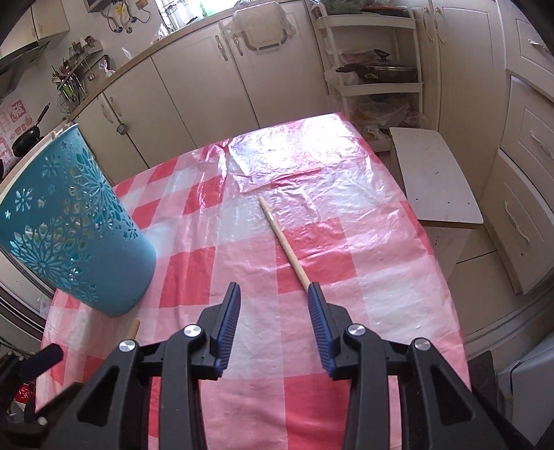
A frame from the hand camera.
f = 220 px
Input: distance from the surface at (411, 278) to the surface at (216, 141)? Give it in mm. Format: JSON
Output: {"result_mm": 1171}
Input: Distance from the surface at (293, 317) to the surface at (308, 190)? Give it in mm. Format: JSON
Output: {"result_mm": 119}
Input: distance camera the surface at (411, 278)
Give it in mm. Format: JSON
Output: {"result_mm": 122}
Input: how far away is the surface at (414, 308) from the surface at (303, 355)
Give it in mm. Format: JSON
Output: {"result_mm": 73}
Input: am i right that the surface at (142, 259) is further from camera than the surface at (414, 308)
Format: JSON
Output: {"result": true}
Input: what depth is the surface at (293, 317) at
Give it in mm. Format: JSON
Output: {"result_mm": 132}
